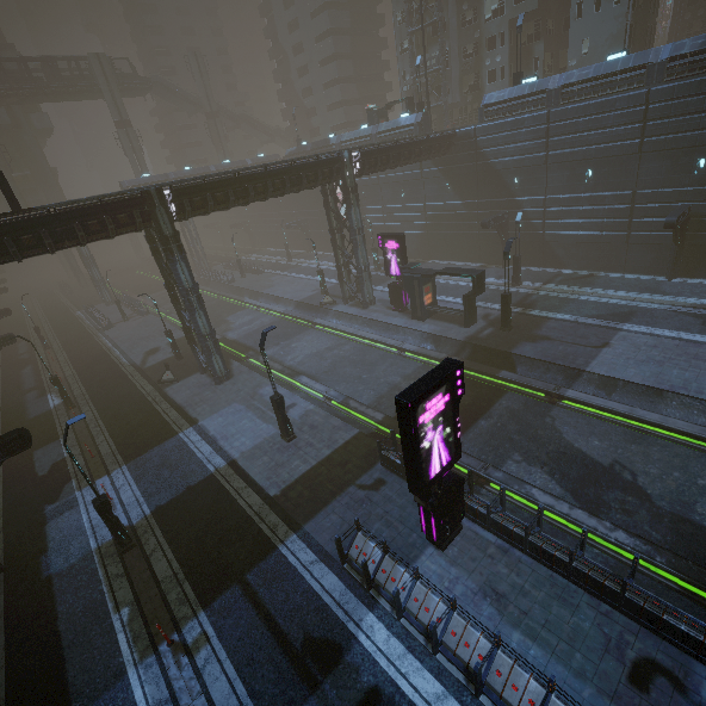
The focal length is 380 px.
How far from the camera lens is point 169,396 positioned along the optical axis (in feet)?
80.4

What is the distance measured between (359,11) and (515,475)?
7226cm

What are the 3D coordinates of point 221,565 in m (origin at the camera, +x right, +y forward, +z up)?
(-4.54, 13.15, -7.29)

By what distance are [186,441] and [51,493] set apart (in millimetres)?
6308

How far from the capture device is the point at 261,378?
24500 mm

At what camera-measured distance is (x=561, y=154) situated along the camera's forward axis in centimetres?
2866

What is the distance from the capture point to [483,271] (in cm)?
2399

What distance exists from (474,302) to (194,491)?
19.7 meters

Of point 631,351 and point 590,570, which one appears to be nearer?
point 590,570

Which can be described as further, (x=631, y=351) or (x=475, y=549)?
(x=631, y=351)

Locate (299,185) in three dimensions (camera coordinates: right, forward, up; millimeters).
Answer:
(-3563, 25114, 11180)

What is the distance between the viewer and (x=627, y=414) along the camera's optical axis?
55.1ft

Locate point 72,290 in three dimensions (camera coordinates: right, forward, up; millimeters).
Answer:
(-45995, 61164, 10294)

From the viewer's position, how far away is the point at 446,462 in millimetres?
11438

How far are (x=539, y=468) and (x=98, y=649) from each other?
1642 centimetres

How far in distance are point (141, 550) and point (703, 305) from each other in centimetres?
3159

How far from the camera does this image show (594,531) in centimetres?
1246

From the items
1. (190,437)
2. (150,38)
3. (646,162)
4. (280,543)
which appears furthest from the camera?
(150,38)

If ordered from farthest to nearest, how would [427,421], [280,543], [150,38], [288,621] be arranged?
[150,38]
[280,543]
[288,621]
[427,421]

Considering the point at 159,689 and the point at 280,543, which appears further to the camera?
the point at 280,543

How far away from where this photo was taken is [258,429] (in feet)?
64.6

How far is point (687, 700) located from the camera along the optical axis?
849 cm

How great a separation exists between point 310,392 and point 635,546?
16.6 m
